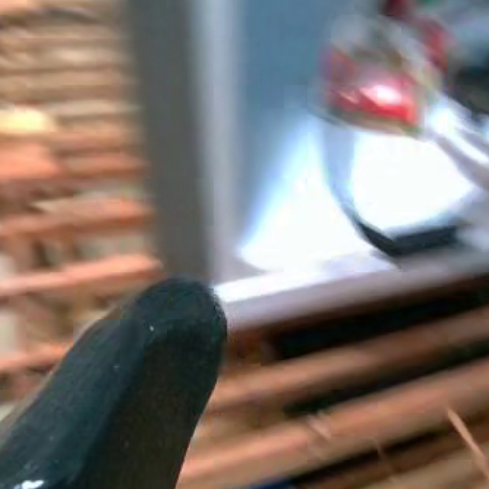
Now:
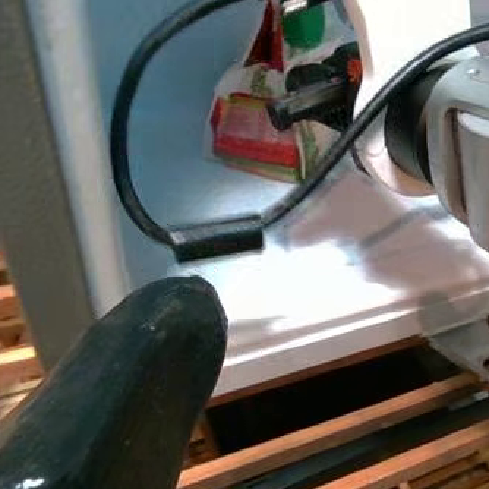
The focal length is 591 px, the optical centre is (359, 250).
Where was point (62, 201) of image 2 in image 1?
[181, 90]
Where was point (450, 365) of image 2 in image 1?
out of view
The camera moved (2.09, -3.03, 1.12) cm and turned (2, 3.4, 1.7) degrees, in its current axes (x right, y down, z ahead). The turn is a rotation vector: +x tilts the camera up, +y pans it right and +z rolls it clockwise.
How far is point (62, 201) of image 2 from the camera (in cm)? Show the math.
Same point in image 1: (181, 90)
Lens distortion: small
Corrected for the turn = (181, 90) rotated by (-2, -3.4, -1.7) degrees = (139, 115)
Disparity in y = 115 - 201 = -86 px
Pixels from centre = 115 - 250 = -135 px
Depth = (focal length * move down - pixels from centre * move ahead) / disparity = (591 * (-3.03) - (-135) * 1.12) / (-86) = (-1790.73 - (-151.2)) / (-86) = -1639.53 / (-86) = 19.1 cm
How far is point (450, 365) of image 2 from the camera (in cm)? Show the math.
Same point in image 1: out of view, so can't triangulate
Depth by eye: about 33.5 cm
